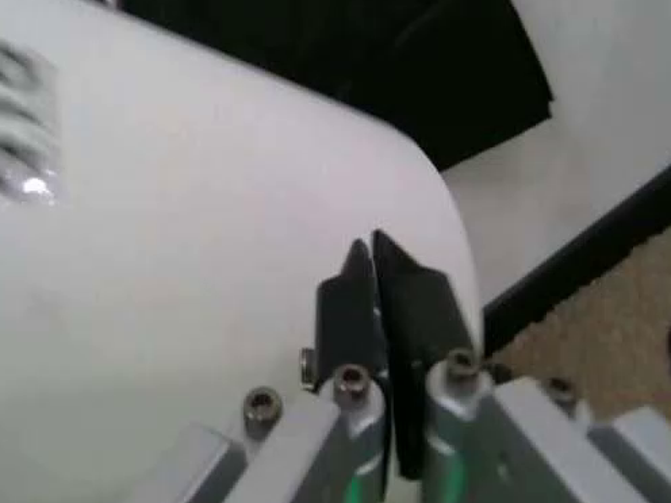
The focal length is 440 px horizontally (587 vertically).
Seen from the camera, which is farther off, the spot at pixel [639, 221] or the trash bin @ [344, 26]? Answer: The spot at pixel [639, 221]
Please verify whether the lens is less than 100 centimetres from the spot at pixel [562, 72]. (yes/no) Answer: Yes
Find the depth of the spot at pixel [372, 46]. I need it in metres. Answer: 0.386 metres
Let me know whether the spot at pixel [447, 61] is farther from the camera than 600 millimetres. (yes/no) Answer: No
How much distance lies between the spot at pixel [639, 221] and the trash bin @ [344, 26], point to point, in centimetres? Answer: 36.7 centimetres
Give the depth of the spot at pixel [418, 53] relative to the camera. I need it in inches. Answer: 15.0 inches
